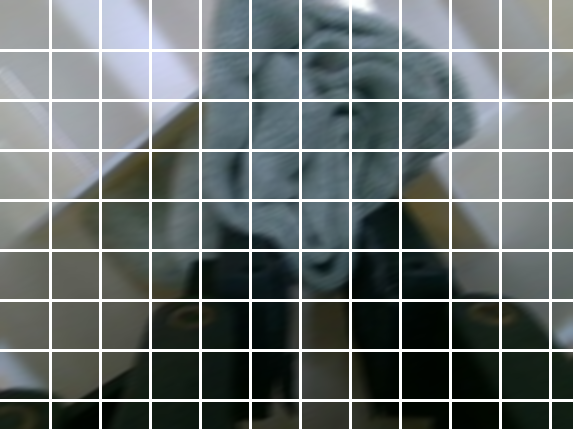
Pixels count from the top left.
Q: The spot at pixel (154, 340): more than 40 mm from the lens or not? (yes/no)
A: yes
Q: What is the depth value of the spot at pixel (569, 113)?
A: 134 mm, roughly.
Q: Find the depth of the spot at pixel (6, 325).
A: Around 70 mm.
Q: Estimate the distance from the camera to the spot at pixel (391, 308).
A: Looks like 73 mm.
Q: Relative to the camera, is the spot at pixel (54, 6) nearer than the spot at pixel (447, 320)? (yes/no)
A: no
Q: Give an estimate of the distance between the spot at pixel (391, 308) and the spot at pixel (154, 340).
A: They're about 32 mm apart.
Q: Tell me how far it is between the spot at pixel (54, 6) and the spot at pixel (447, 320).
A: Around 119 mm.
